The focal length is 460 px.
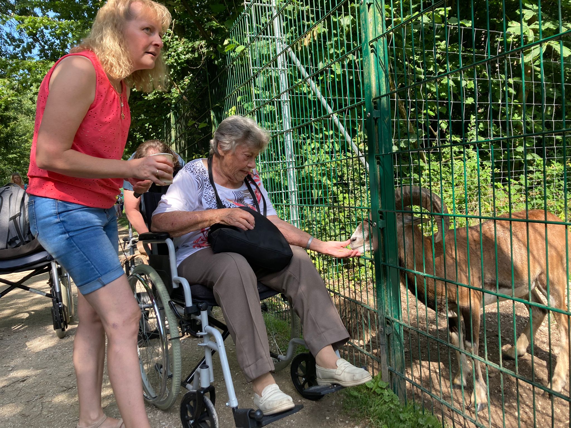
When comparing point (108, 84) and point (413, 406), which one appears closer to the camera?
point (108, 84)

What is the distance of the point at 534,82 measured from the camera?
2193 mm

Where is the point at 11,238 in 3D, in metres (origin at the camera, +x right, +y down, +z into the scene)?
(-2.79, 0.25, 4.71)

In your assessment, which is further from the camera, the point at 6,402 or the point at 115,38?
the point at 6,402

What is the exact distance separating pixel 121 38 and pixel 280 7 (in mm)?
2098

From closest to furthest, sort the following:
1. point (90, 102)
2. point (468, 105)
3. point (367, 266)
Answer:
point (90, 102)
point (367, 266)
point (468, 105)

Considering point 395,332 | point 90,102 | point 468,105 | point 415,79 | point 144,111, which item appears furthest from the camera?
point 144,111

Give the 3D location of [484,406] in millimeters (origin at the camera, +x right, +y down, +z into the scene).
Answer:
(1372, 1328, 3188)

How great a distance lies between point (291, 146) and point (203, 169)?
1.10m

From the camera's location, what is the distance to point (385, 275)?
2.87 m

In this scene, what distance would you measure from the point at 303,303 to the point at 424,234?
1.42m

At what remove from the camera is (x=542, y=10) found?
3.47m

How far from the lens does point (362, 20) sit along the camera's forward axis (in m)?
2.71

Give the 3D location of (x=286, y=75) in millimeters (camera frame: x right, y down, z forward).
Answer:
(6, -1175, 3912)

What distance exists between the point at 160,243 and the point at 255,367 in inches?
44.3

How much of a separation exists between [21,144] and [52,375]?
35.9m

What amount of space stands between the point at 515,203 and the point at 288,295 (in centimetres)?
218

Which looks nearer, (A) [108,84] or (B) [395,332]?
(A) [108,84]

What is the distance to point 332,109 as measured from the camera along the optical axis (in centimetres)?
320

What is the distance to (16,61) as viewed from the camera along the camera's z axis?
50.9 feet

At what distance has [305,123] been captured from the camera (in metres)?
3.62

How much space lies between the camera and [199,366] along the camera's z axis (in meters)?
2.58

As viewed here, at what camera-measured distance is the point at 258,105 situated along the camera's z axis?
4543mm
